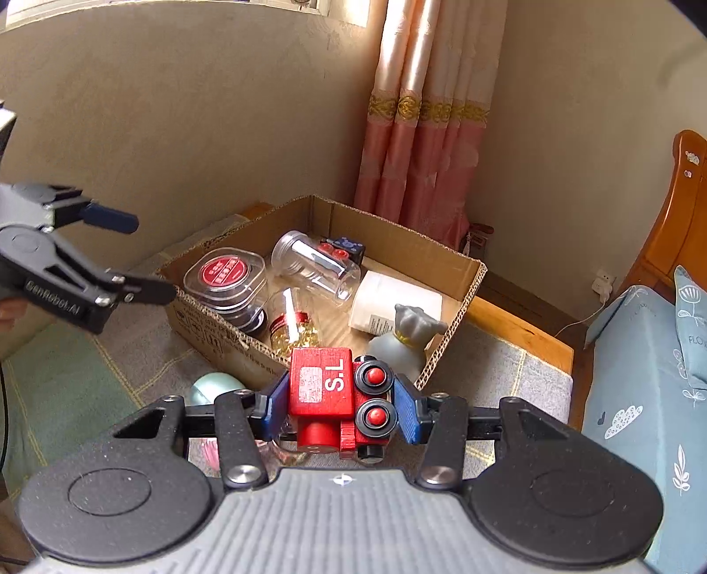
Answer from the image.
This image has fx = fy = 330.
Operator: If I'm looking through this camera, how far away is point <173, 128>?
Robot: 14in
Operator: Is point <545, 282> out past 30in from the camera? Answer yes or no.
Robot: yes
Operator: Point <588, 425> and point <311, 397>: which one is nearer to the camera?
Robot: point <311, 397>
Operator: In this photo, does point <226, 214> lie less than 40in from the point the shot was taken from? Answer yes or no.
Robot: yes
